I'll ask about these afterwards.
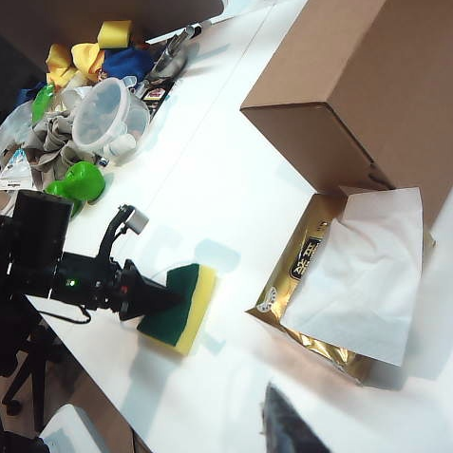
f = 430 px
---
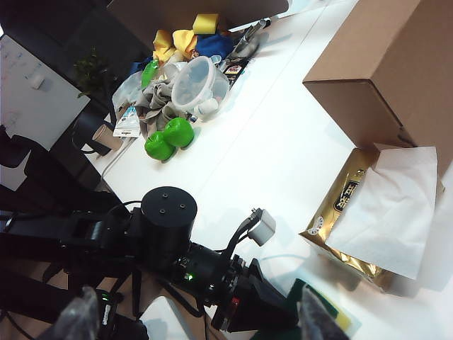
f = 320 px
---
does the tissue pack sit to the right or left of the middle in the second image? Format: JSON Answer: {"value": "right"}
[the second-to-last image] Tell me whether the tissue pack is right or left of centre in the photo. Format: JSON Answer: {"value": "right"}
